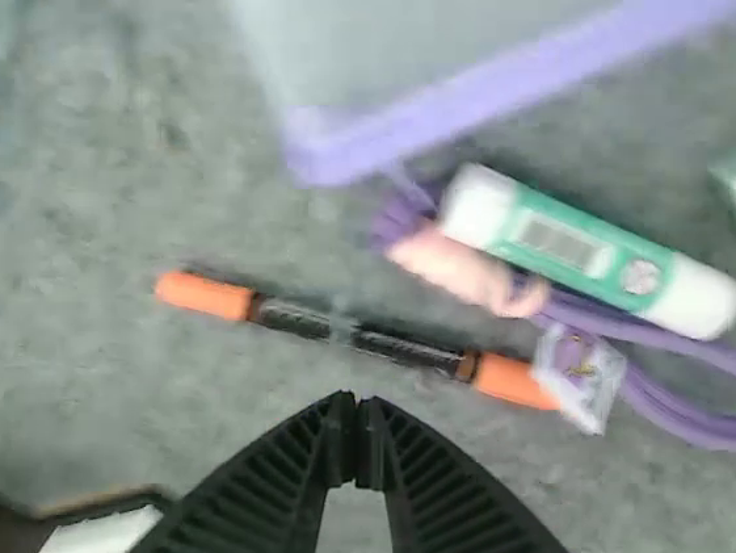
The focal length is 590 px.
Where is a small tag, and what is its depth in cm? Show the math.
Pixel: (577, 367)
Endpoints: (562, 413), (589, 335)
Apparent size = sqrt((589 - 562)^2 + (413 - 335)^2) = 83 px
Actual size: about 2.5 cm
Distance from the camera = focal length * actual size / apparent size = 590 * 2.5 / 83 = 17.8 cm
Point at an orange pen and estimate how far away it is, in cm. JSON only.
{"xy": [495, 375], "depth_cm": 18.1}
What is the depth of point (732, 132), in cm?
15.5
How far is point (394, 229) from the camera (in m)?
0.17
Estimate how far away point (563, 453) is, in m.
0.21
